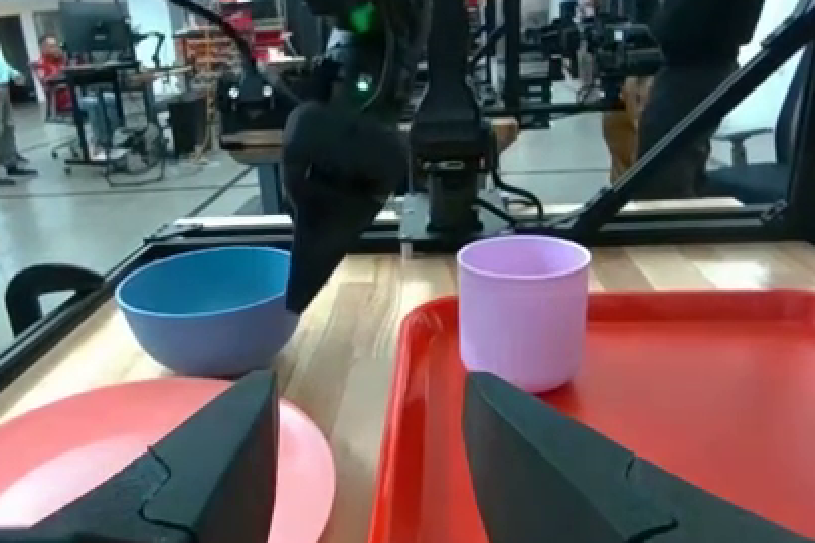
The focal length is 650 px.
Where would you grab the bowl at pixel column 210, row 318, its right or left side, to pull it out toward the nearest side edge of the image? left
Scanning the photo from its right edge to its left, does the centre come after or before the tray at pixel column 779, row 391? after
